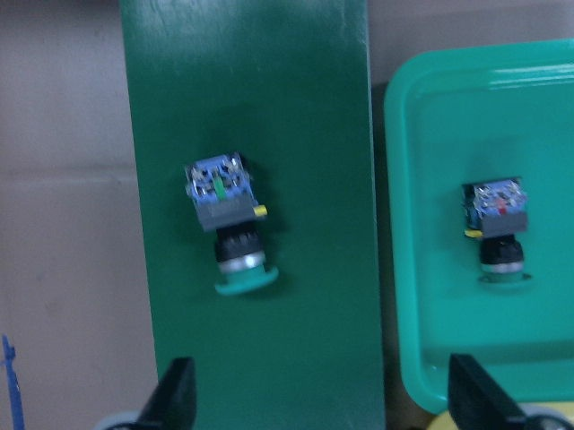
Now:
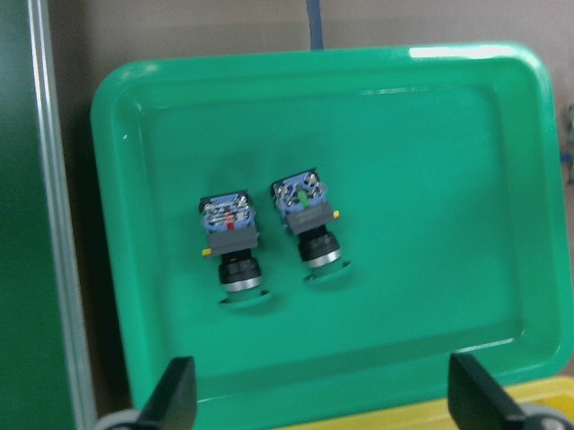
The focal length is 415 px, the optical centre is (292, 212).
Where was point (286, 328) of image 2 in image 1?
[532, 309]
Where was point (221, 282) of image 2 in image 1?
[486, 262]
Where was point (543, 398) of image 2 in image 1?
out of view
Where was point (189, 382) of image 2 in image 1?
on the gripper
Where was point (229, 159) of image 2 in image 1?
[490, 145]
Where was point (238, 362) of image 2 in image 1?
[482, 335]
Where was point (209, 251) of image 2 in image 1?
[478, 233]
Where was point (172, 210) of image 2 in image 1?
[433, 191]
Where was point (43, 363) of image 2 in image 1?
[359, 321]
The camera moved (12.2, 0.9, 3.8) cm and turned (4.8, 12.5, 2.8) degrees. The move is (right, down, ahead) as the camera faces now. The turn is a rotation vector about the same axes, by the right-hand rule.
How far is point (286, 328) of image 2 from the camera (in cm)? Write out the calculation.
Same point in image 1: (532, 309)
Lens distortion: small
Corrected for the turn = (532, 309) rotated by (-4.8, -12.5, -2.8) degrees = (431, 326)
Parallax in x = 431 - 286 = 145 px
Pixels from centre = 431 - 292 = 139 px
Depth = (focal length · move right - pixels from centre · move ahead) / parallax = (415 · 12.2 - 139 · 3.8) / 145 = (5063 - 528.2) / 145 = 4534.8 / 145 = 31.3 cm
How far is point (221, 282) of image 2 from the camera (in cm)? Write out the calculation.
Same point in image 1: (486, 262)
Lens distortion: small
Corrected for the turn = (486, 262) rotated by (-4.8, -12.5, -2.8) degrees = (389, 286)
Parallax in x = 389 - 221 = 168 px
Pixels from centre = 389 - 292 = 97 px
Depth = (focal length · move right - pixels from centre · move ahead) / parallax = (415 · 12.2 - 97 · 3.8) / 168 = (5063 - 368.6) / 168 = 4694.4 / 168 = 27.9 cm
